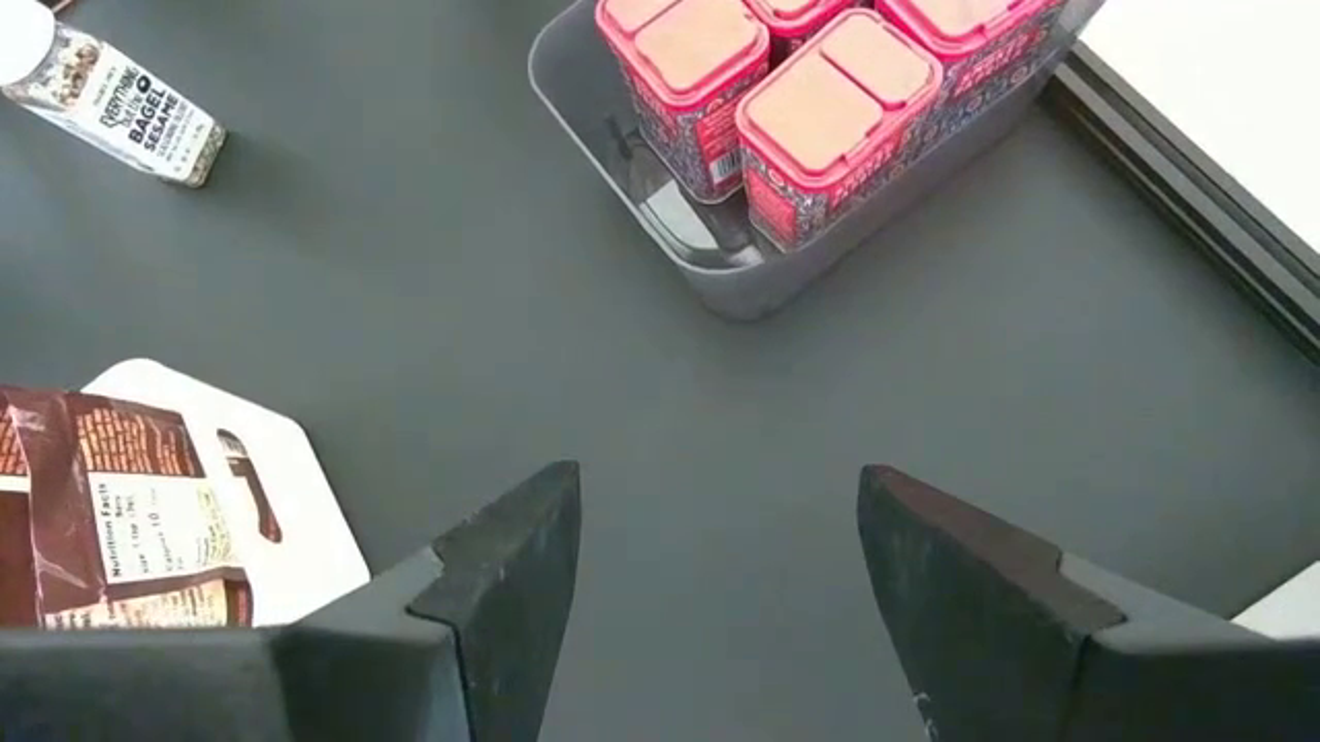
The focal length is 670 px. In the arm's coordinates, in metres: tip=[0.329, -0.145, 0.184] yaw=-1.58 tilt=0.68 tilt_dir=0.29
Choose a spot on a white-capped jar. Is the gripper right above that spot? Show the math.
White-capped jar: pixel (71, 79)
Where the gripper would land: (789, 537)
Error right in the image ≈ -0.326 m
Error up in the image ≈ 0.214 m
Image right, in the arm's axes = (cos(yaw), sin(yaw)) = (cos(-1.58), sin(-1.58)) = (-0.009, -1.000)
Image up, in the arm's axes = (-sin(yaw), cos(yaw)) = (1.000, -0.009)
Move = error right * image right + error up * image up = -0.326 * (-0.009, -1.000) + 0.214 * (1.000, -0.009) = (0.217, 0.324) m
Goal = tip + move = (0.329, -0.145) + (0.217, 0.324) = (0.546, 0.179) m
Length of the move = sqrt(0.217^2 + 0.324^2) = 0.390 m
Lined up (within 0.02 m)? 0.390 >= 0.02, so no
